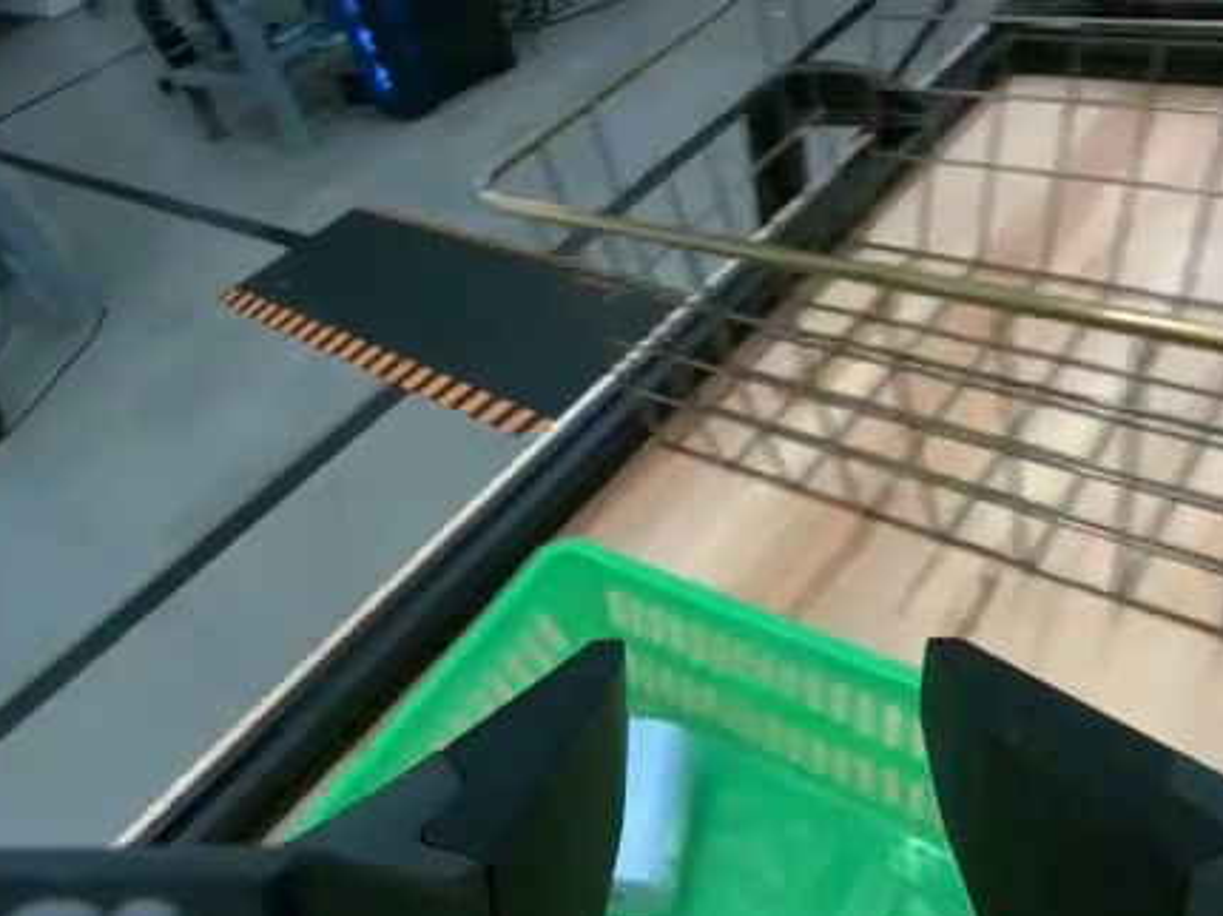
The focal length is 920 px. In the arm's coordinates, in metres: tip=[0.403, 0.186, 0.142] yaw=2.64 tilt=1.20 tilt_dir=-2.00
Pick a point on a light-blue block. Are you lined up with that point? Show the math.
Light-blue block: pixel (649, 812)
Where the gripper would land, going straight down: below the picture
Gap right in the picture ~ -0.043 m
Gap up in the picture ~ 0.049 m
Picture right, in the arm's axes = (cos(yaw), sin(yaw)) = (cos(2.64), sin(2.64)) = (-0.877, 0.481)
Picture up, in the arm's axes = (-sin(yaw), cos(yaw)) = (-0.481, -0.877)
Move = gap right * picture right + gap up * picture up = -0.043 * (-0.877, 0.481) + 0.049 * (-0.481, -0.877) = (0.014, -0.064) m
Target = tip + move = (0.403, 0.186) + (0.014, -0.064) = (0.417, 0.122) m
Distance to move = sqrt(0.014**2 + (-0.064)**2) = 0.066 m
Lined up (within 0.02 m)? 0.066 >= 0.02, so no
